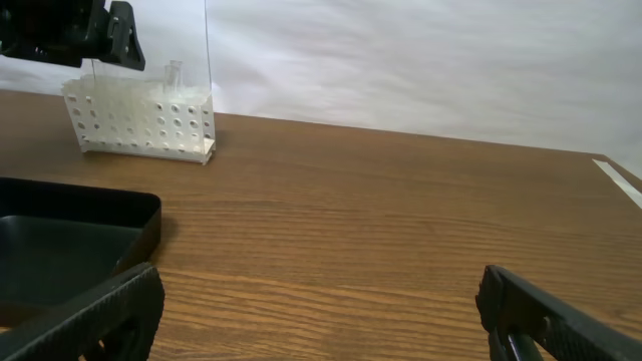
Relative to the photo, should the tray at 81,231 be pushed down or up so it arrives at the perforated white block at 132,120? Answer: up
Which way do we move the perforated white block at 132,120 to line it up with the gripper, right or left in the photo? Answer: right
Is the gripper to the right of the tray at 81,231? Return a boolean. Answer: true
Say the robot moves its gripper 70 cm forward in the direction it's pointing. Would the fingertips end up short of where they'd be level with the perforated white block at 132,120? Return a boolean. Answer: false
